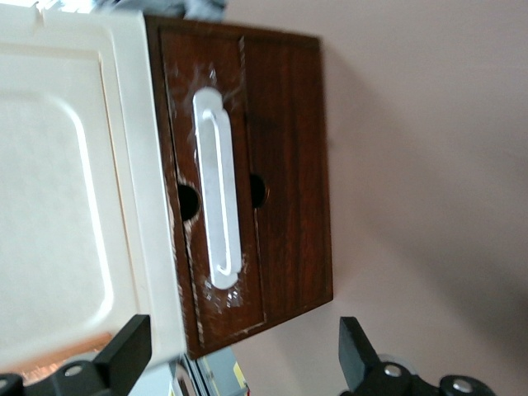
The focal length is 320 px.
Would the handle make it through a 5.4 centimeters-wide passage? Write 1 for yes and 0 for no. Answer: 1
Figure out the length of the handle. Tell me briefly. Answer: It measures roughly 21.3 centimeters.
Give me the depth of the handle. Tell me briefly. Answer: Around 30.7 centimeters.
